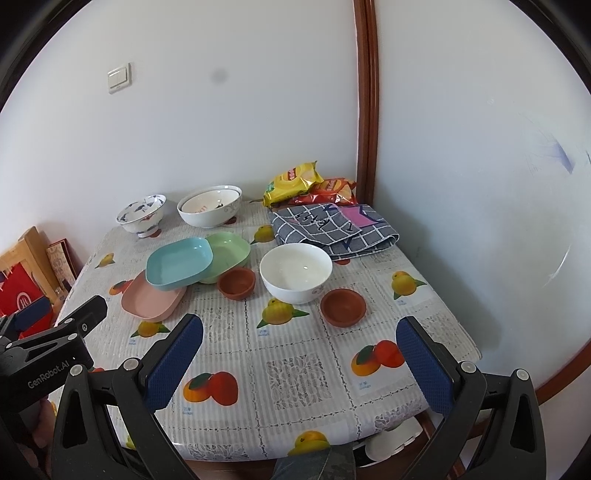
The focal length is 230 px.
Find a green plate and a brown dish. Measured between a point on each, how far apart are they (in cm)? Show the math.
Green plate: at (231, 249), depth ≈ 51.2 cm
Brown dish: at (341, 305), depth ≈ 35.6 cm
Gap across the image ≈ 24.6 cm
Depth gap = 51.2 - 35.6 = 15.6 cm
Total distance = √(gap across the image² + depth gap²) = √(24.6² + 15.6²) = 29.1 cm
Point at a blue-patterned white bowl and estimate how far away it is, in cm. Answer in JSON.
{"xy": [142, 220], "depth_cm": 51.8}
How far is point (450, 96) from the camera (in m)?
0.338
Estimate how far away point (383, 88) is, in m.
0.552
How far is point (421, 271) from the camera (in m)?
0.604
